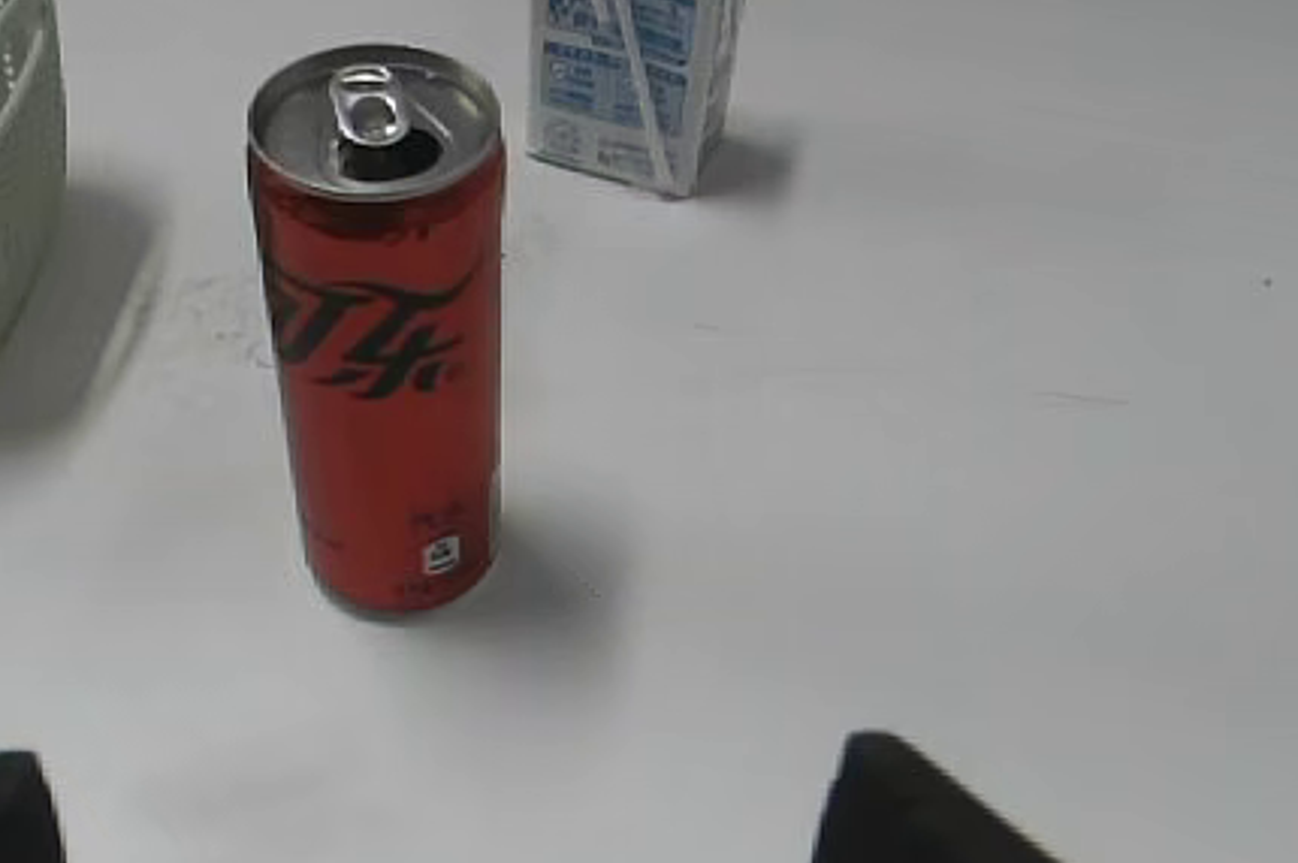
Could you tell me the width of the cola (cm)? 6cm
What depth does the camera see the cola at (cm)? 34cm
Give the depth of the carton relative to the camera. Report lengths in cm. 50cm
